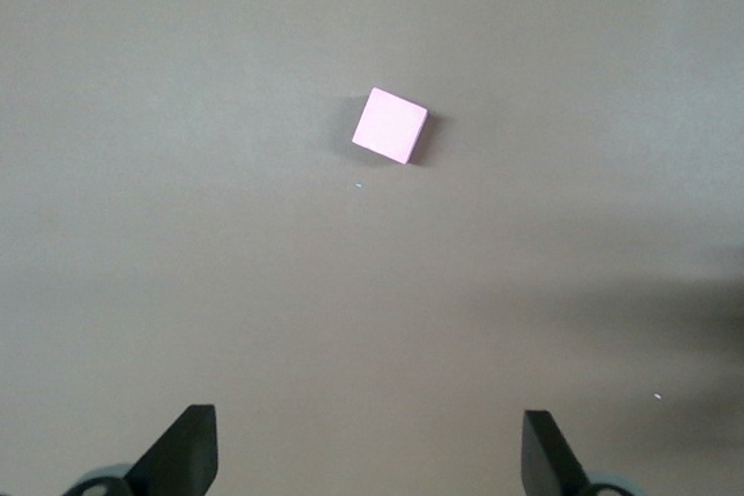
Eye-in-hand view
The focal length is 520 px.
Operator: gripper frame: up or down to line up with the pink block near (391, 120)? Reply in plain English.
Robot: For pointing at the pink block near (391, 120), the required vertical shift in the gripper's frame is up.
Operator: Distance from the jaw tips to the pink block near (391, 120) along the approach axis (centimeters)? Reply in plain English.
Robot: Projected onto the approach axis, the distance from the fingertips to the pink block near (391, 120) comes to 37.9 cm.
